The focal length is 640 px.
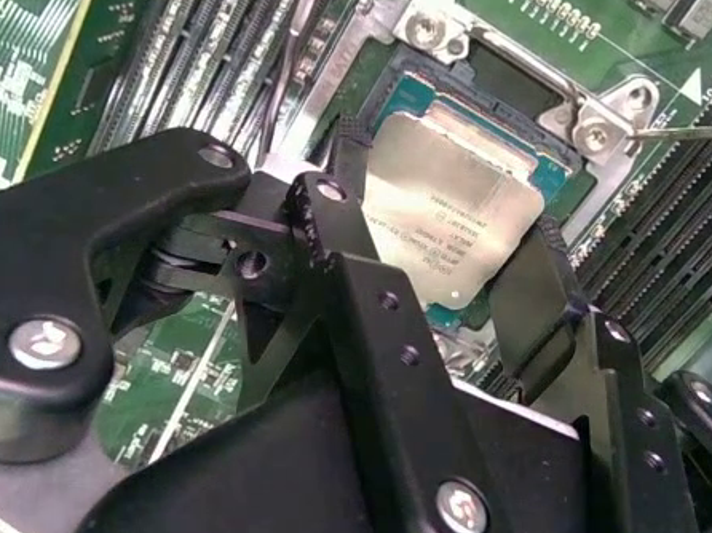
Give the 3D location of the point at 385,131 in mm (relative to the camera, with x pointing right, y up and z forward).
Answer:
(7, 30, 139)

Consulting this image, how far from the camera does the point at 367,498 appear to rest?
6.9 cm

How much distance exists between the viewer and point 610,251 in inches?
6.37

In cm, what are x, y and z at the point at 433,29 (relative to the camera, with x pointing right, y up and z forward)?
(1.7, 5.2, 13.5)

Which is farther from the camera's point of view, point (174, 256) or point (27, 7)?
point (27, 7)

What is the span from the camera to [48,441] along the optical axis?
0.208 feet

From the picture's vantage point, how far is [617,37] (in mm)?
137

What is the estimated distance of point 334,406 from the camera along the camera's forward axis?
7.9 cm

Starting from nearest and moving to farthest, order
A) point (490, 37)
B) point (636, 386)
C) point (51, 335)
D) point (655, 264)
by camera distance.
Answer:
point (51, 335) < point (636, 386) < point (490, 37) < point (655, 264)

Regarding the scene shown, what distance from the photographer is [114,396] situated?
19.7cm

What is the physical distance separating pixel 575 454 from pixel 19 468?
0.070m

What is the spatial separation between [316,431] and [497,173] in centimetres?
8.7

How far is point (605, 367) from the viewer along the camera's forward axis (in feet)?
0.353

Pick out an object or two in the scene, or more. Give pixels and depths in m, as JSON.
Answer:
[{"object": "open socket", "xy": [527, 94], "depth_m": 0.144}, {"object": "cpu", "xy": [449, 236], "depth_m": 0.152}]

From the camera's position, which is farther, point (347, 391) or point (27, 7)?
point (27, 7)

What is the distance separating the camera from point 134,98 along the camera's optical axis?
0.150 metres

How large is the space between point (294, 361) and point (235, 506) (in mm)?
35

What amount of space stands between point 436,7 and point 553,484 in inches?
3.95
